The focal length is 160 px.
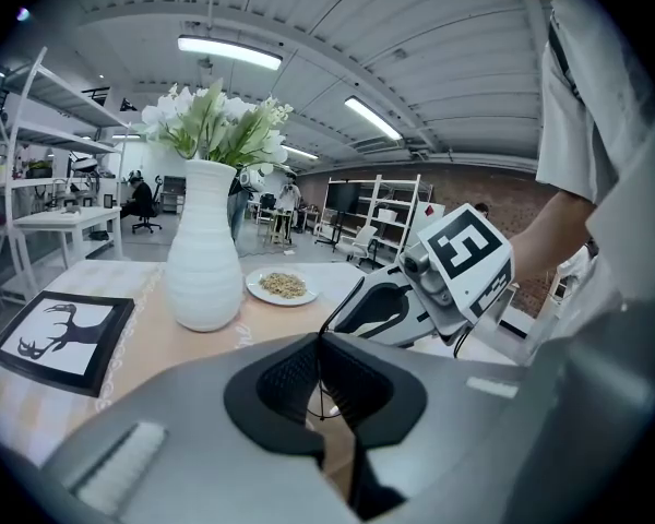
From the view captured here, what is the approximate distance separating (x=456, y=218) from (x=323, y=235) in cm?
488.3

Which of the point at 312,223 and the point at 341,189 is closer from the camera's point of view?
the point at 341,189

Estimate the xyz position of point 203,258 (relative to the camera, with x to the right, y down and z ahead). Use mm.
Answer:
(-130, -3, 146)

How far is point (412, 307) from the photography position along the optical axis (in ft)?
0.53

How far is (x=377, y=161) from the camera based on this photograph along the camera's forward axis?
4122mm

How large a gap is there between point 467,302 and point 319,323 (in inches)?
8.29

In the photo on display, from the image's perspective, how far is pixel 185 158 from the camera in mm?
122

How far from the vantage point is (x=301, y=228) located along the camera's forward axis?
17.008 ft

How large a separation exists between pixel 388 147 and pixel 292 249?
126.35 inches

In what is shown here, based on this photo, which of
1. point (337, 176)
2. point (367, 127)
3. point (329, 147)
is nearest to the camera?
point (367, 127)

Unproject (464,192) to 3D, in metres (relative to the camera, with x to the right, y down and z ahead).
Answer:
(2.776, -1.349, 2.622)

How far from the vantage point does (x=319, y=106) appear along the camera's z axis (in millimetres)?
2405

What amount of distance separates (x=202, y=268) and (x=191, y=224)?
0.157 feet

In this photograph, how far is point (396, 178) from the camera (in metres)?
3.75

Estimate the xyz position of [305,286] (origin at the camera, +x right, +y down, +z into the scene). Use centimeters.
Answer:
(-4.9, 5.4, 35.4)

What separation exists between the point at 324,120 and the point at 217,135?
4.11 metres

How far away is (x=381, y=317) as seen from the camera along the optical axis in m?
0.21

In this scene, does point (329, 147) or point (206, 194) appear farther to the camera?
point (329, 147)

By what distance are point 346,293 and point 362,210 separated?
412.3 centimetres

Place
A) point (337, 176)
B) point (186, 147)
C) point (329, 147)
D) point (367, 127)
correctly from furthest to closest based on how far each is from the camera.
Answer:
point (337, 176) → point (329, 147) → point (367, 127) → point (186, 147)

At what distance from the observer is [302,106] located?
8.030ft

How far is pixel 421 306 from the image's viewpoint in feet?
0.51

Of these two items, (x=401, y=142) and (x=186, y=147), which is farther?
(x=401, y=142)
